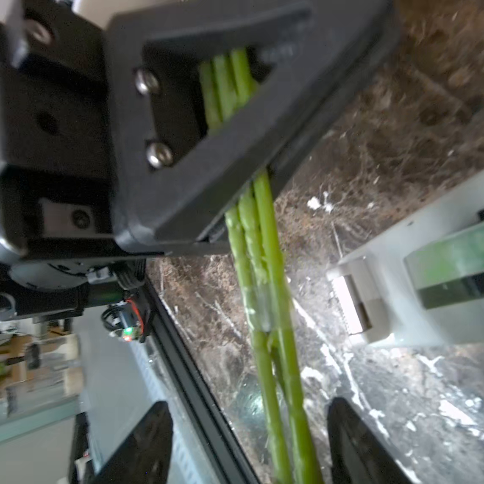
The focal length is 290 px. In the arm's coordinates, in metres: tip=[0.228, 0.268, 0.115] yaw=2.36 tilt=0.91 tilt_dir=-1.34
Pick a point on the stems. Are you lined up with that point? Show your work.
Stems: at (266, 273)
Going straight down, the gripper lands at: (385, 343)
Gap right in the picture ~ 0.011 m, after correcting for the viewing angle (in raw pixels, the point is left of the landing spot)
Gap up in the picture ~ 0.045 m
Picture right, in the arm's axes = (cos(yaw), sin(yaw)) = (cos(2.36), sin(2.36)) = (-0.710, 0.704)
Picture up, in the arm's axes = (-sin(yaw), cos(yaw)) = (-0.704, -0.710)
Move = gap right * picture right + gap up * picture up = 0.011 * (-0.710, 0.704) + 0.045 * (-0.704, -0.710) = (-0.039, -0.024) m
New position = tip + move = (0.228, 0.268) + (-0.039, -0.024) = (0.189, 0.244) m
Length of the move = sqrt((-0.039)**2 + (-0.024)**2) = 0.046 m
Lined up (within 0.02 m)? 0.046 >= 0.02, so no
